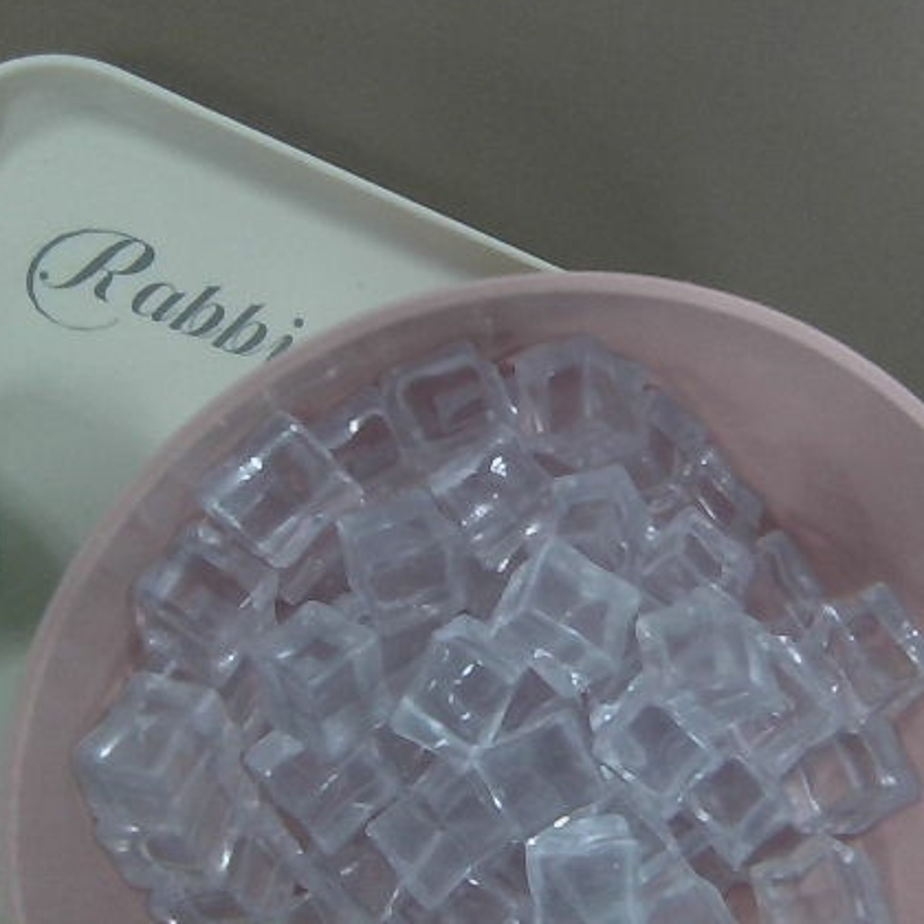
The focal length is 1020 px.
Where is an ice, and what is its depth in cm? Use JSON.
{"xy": [819, 898], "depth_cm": 23.7}
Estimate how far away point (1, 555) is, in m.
0.261
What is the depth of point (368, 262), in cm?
26.8
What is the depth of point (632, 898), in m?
0.220
